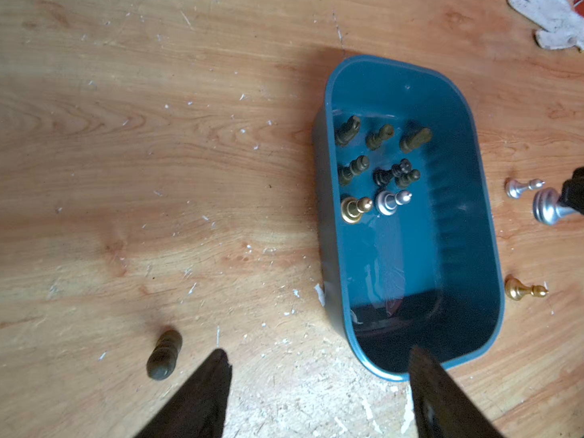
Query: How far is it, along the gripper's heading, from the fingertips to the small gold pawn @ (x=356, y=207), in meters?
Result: 0.166 meters
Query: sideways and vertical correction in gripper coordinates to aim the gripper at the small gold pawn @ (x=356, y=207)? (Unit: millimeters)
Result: 38 millimeters right; 25 millimeters down
